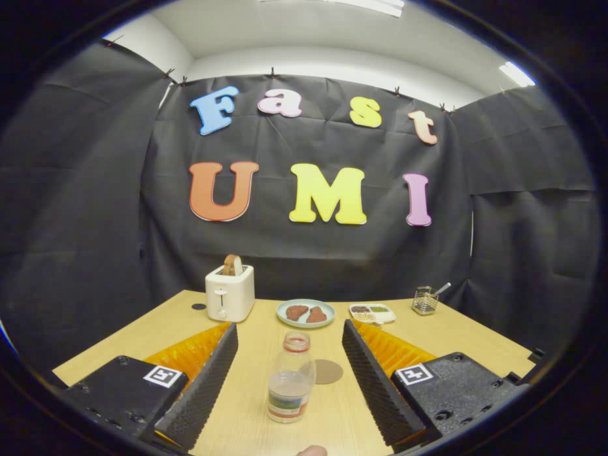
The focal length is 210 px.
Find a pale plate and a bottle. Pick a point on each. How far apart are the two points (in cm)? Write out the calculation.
Pale plate: at (309, 302), depth ≈ 77.9 cm
Bottle: at (295, 368), depth ≈ 21.8 cm
Gap in the image plane ≈ 11.1 cm
Depth gap = 77.9 - 21.8 = 56.1 cm
Distance = √(gap in the image plane² + depth gap²) = √(11.1² + 56.1²) = 57.2 cm
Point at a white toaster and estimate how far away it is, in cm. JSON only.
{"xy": [231, 289], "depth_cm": 60.5}
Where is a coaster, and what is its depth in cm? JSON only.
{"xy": [329, 371], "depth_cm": 38.3}
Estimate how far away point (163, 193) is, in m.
0.861
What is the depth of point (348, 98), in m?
0.911
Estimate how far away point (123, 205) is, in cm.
74.7
